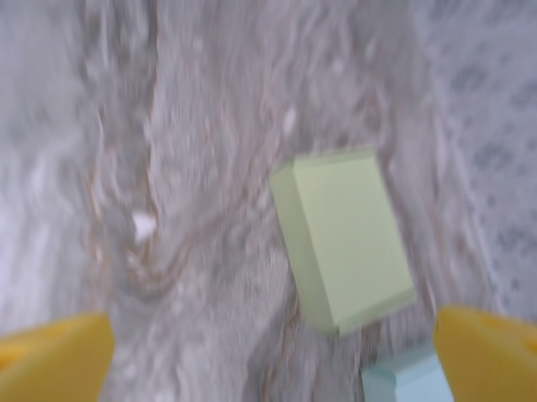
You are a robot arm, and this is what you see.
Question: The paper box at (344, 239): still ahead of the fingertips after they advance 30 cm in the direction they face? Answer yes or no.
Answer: No

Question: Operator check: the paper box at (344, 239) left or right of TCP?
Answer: right

